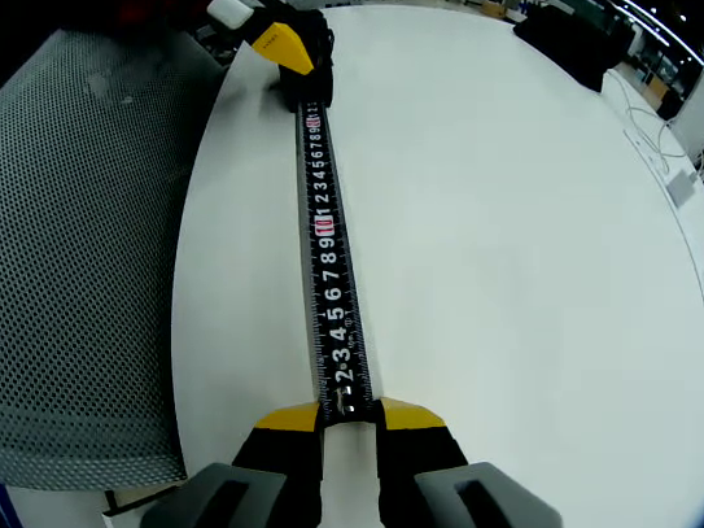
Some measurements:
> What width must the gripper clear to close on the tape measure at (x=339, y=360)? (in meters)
roughly 0.024 meters
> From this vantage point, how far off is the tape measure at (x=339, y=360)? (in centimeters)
Approximately 12.1 centimeters.
